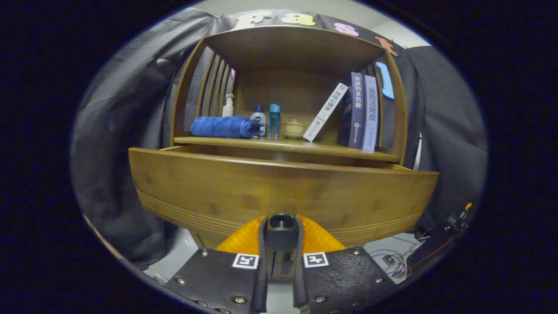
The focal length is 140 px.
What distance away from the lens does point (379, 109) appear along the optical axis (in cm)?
32.3

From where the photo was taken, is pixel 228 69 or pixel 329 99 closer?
pixel 329 99

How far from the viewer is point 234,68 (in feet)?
1.607

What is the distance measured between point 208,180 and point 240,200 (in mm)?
50

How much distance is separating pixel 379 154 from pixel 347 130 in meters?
0.143

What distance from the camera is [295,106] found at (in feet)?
1.852

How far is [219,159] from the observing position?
153mm

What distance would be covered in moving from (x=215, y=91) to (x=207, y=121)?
219 millimetres

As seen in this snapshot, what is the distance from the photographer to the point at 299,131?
49.0 centimetres

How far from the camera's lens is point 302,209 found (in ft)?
0.535

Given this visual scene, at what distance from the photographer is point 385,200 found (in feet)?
0.523

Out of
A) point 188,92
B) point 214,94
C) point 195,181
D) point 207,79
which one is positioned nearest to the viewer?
point 195,181

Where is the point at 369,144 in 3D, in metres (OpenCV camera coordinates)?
(0.231, -0.057, 0.328)

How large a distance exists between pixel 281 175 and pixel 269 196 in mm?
32

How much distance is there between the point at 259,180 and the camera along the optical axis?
0.157m

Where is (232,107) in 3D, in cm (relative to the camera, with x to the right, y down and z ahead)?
(-19.6, -24.3, 49.1)

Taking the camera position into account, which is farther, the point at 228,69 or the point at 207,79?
the point at 228,69
